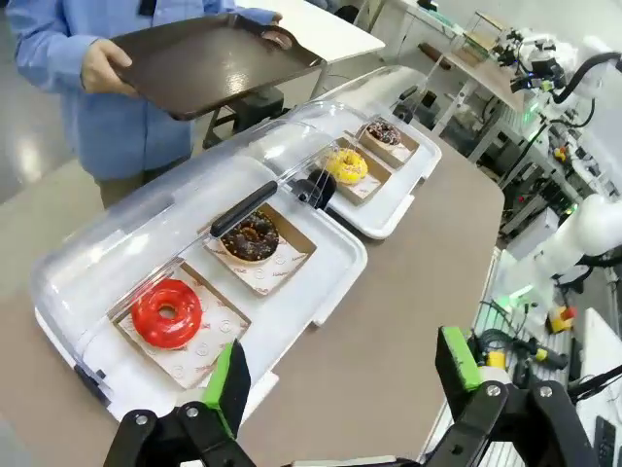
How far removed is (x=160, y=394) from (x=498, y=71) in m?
2.851

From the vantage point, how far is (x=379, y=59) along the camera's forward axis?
390.5 cm

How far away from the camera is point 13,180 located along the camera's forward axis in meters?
1.287

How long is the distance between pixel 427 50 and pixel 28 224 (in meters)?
5.548

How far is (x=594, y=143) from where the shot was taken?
5.690 feet

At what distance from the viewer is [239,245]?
1.660 ft

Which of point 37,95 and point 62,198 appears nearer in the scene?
point 62,198

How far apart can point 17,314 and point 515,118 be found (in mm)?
2801

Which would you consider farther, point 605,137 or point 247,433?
point 605,137

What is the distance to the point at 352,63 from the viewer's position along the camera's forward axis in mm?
3291

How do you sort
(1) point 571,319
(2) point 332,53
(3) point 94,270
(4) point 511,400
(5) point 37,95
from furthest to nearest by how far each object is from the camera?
(5) point 37,95 > (2) point 332,53 > (1) point 571,319 > (3) point 94,270 > (4) point 511,400

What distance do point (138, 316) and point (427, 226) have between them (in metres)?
0.588

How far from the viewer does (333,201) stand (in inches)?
25.01

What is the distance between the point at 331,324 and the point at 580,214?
71.7 cm

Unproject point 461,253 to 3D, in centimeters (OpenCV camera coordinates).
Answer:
(33.0, 3.3, 72.5)

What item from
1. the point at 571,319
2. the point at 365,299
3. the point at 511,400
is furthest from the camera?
the point at 571,319

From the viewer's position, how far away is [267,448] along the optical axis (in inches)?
15.22

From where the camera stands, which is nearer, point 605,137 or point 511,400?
point 511,400

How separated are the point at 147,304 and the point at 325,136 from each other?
31.7 cm

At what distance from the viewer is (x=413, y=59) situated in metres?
4.384

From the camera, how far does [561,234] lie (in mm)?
767

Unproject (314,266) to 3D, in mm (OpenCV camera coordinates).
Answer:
(6, 44, 564)

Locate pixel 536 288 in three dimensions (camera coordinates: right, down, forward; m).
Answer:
(0.630, 0.139, 0.834)
